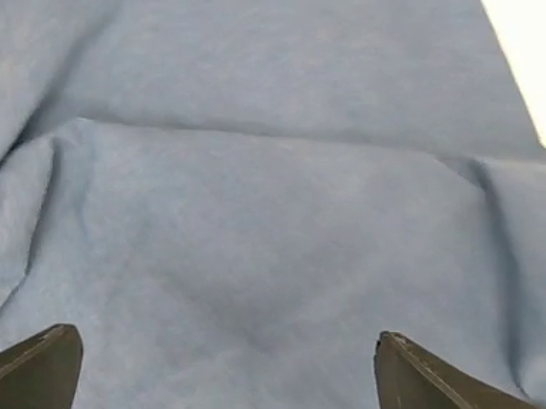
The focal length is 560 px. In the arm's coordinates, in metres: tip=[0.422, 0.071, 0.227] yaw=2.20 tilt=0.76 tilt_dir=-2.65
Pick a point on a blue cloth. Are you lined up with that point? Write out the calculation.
Blue cloth: pixel (238, 153)
Where the gripper would land if it went straight down: (199, 260)
Offset right in the image: about 0.025 m
Offset up in the image: about 0.067 m
Image right, in the arm's axes = (cos(yaw), sin(yaw)) = (cos(2.20), sin(2.20)) = (-0.589, 0.808)
Image up, in the arm's axes = (-sin(yaw), cos(yaw)) = (-0.808, -0.589)
Move = offset right * image right + offset up * image up = 0.025 * (-0.589, 0.808) + 0.067 * (-0.808, -0.589) = (-0.069, -0.019) m
New position = tip + move = (0.422, 0.071) + (-0.069, -0.019) = (0.353, 0.052) m
Distance to move = sqrt((-0.069)^2 + (-0.019)^2) = 0.072 m
Lined up (within 0.02 m)? 0.072 >= 0.02, so no
